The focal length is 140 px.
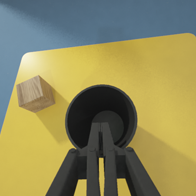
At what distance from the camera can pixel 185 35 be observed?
0.891ft

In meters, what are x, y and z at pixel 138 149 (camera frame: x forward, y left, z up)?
(0.216, -0.063, -0.080)

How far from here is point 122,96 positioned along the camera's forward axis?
0.175m

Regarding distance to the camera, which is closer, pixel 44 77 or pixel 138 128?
pixel 138 128

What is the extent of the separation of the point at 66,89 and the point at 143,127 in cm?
16.3

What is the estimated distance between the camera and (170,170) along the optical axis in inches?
7.84

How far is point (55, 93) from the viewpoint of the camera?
279mm

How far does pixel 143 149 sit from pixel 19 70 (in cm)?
31.6

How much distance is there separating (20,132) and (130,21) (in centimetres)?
33.9

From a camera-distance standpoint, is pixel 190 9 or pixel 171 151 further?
pixel 190 9

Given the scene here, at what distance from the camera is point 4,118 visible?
281 millimetres

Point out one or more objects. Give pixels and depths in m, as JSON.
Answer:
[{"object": "block", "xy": [35, 94], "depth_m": 0.233}, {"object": "cup", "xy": [101, 111], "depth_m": 0.242}]

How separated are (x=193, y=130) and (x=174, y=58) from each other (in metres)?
0.134

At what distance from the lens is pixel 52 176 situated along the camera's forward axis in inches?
8.88

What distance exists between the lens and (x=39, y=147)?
0.246m

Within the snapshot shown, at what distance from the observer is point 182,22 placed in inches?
11.16

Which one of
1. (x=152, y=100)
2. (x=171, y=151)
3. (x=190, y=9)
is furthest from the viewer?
(x=190, y=9)

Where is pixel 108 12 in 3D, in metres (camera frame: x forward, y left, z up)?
(0.336, -0.026, 0.220)
